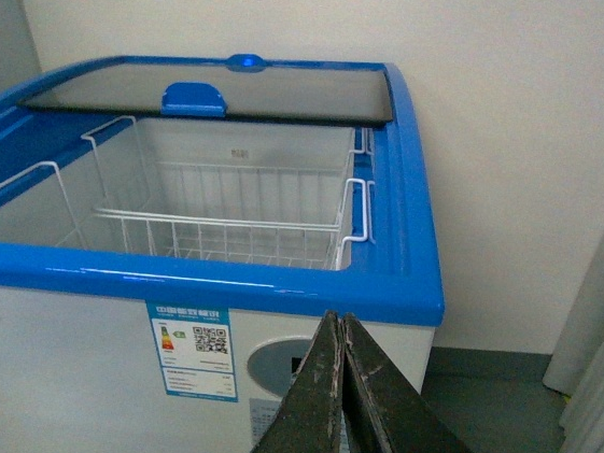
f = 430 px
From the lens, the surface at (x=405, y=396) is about 7.1 cm away.
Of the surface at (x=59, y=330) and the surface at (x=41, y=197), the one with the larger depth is the surface at (x=41, y=197).
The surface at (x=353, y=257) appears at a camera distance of 40.4 cm.
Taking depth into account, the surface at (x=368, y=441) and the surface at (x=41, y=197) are 61.4 cm apart.
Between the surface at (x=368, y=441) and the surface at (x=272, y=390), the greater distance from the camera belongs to the surface at (x=272, y=390).
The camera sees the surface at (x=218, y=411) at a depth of 39.3 cm.
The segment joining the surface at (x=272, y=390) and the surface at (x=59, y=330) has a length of 19.1 cm.
